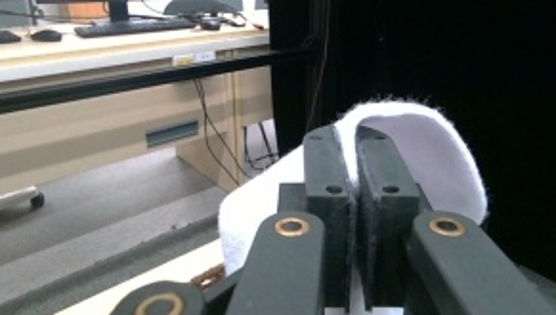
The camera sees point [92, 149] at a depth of 1498 mm.
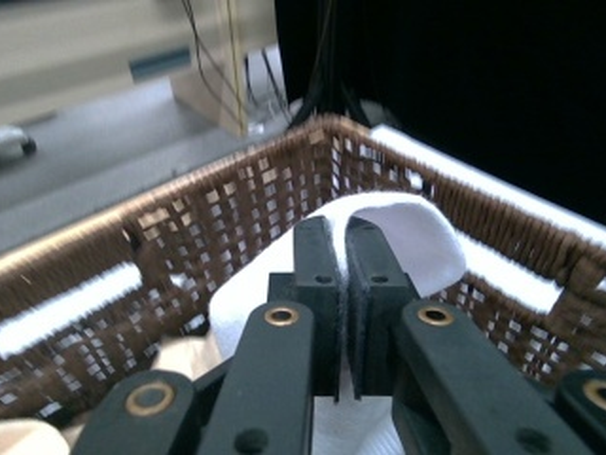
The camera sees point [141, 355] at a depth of 258 mm.
